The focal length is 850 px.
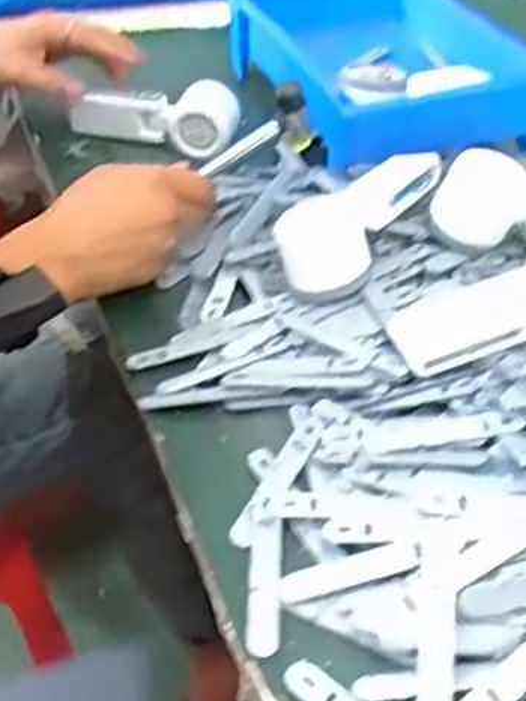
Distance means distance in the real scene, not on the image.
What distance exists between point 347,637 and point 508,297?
0.785 ft

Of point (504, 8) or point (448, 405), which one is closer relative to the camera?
point (448, 405)

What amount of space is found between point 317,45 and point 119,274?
0.489m

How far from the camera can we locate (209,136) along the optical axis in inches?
31.57

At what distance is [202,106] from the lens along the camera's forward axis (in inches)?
31.16

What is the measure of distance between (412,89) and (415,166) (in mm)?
106

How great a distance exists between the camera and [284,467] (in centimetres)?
49.6

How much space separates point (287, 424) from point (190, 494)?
7.6 centimetres

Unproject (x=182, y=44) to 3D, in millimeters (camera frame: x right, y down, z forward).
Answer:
(-99, -377, 1040)

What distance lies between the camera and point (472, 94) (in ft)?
2.374

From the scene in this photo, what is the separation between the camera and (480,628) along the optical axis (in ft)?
1.358

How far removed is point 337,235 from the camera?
23.72 inches

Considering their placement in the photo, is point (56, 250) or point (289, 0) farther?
point (289, 0)

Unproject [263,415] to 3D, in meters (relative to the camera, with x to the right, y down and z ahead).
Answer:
(0.000, 0.041, 0.534)

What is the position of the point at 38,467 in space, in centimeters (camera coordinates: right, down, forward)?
(-19.9, 10.3, 75.4)

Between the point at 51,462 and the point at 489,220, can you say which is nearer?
the point at 489,220

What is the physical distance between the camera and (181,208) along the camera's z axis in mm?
622

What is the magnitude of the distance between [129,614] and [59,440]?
0.310m

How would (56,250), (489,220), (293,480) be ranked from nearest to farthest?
(293,480)
(56,250)
(489,220)

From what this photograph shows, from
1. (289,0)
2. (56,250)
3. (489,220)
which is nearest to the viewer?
(56,250)

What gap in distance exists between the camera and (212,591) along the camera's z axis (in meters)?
0.443

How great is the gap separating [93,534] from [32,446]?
0.666 ft

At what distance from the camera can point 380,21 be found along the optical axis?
965mm
